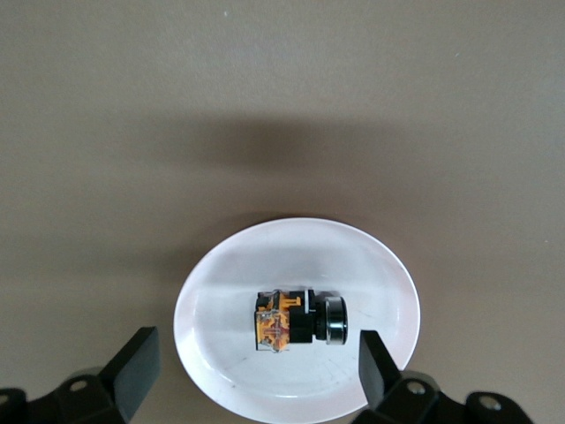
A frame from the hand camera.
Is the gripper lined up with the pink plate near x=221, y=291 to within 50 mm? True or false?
True.
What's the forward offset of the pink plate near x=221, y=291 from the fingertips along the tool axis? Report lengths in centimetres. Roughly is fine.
It's 9 cm.
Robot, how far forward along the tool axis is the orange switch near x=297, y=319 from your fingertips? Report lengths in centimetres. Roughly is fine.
Still 7 cm.
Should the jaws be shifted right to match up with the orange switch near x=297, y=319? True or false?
True.
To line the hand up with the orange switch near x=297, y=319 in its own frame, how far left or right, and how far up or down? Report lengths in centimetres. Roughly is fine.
You'd move 2 cm right and 2 cm down.
